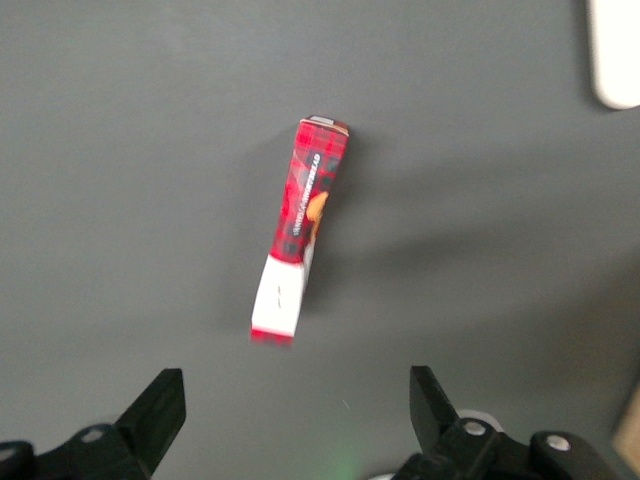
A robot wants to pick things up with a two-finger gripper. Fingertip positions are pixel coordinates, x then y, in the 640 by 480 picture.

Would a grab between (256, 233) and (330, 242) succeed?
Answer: Yes

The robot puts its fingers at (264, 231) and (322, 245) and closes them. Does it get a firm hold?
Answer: Yes

